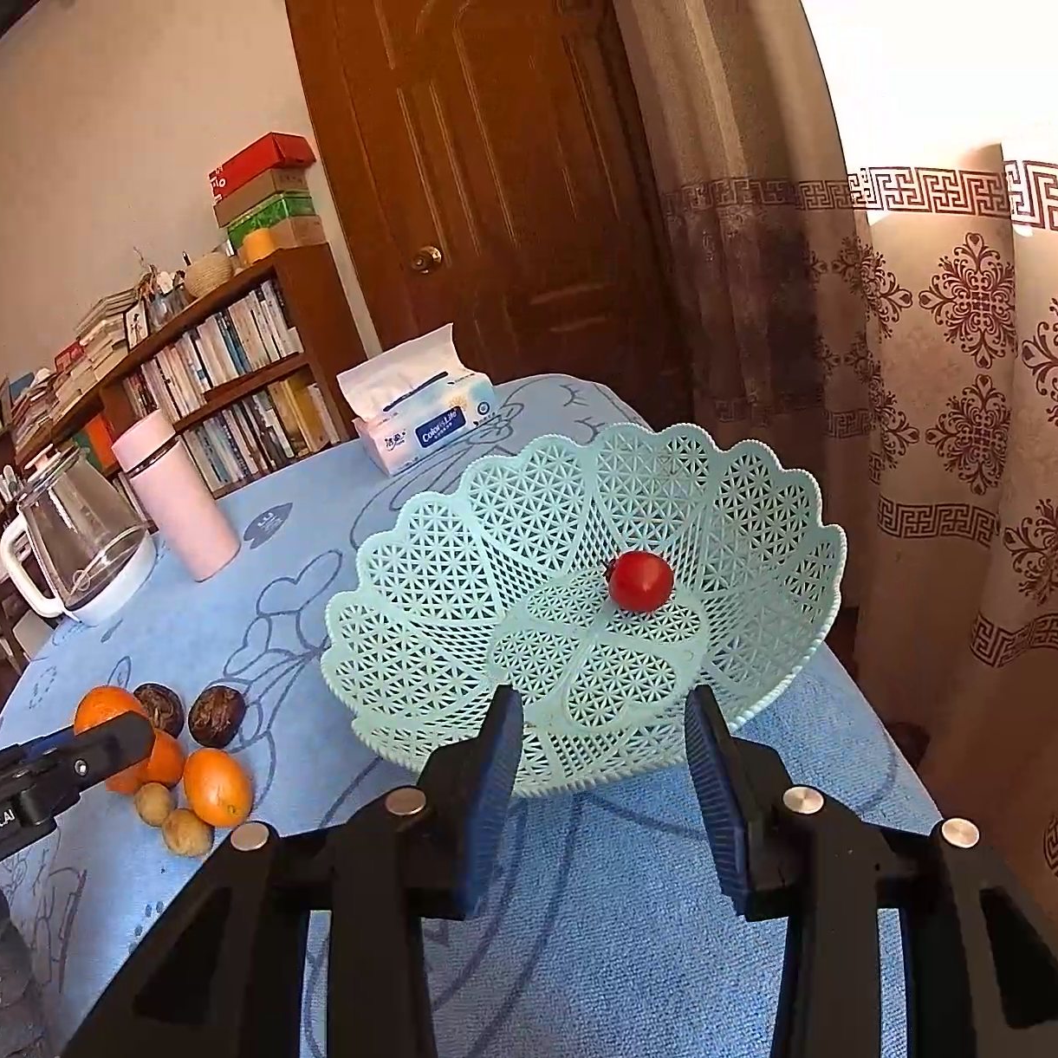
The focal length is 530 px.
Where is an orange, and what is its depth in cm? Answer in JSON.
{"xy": [217, 784], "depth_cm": 18.2}
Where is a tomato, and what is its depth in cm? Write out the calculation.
Position in the image: (640, 576)
Endpoints: (608, 581), (672, 581)
Apparent size = 672 - 608 = 64 px
True size ≈ 2.9 cm
Depth = focal length * true size / apparent size = 530 * 2.9 / 64 = 24.0 cm
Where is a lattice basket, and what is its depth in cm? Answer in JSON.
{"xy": [486, 588], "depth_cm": 27.2}
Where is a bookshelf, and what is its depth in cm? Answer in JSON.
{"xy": [303, 271], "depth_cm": 95.9}
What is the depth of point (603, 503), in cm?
29.3
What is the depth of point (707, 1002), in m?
0.11
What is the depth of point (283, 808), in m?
0.20
